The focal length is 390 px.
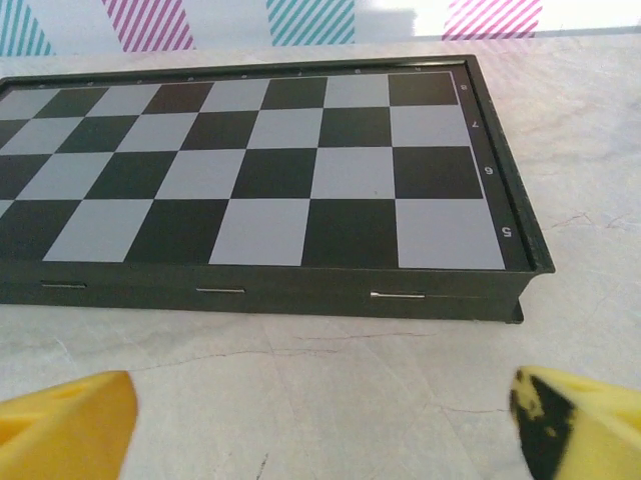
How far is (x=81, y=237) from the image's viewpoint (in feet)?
0.61

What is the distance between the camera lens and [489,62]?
0.34 meters

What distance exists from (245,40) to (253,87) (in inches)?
7.68

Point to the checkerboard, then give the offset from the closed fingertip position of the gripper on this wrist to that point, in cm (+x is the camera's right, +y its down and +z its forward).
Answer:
(250, 170), offset (-3.6, -7.2, 11.5)

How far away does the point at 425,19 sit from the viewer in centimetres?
38.5

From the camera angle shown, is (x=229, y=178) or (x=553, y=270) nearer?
(x=553, y=270)

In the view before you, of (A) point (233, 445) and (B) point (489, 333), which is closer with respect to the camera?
(A) point (233, 445)

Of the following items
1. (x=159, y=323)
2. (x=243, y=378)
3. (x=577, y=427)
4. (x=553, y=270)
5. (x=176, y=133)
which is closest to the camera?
(x=577, y=427)

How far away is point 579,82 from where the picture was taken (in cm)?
31.0

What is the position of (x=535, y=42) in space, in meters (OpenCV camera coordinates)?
(0.202, -0.183, 0.359)

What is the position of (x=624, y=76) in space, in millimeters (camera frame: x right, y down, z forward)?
(245, -131, 310)

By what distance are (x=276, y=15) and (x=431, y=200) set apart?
1.041 ft

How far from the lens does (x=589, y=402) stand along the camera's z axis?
0.07 m

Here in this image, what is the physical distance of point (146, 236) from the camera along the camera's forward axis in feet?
0.60

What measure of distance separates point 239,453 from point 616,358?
6.41 inches

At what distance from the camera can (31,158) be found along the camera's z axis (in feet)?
0.77

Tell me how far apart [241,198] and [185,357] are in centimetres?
8.1

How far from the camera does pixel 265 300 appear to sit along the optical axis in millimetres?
185
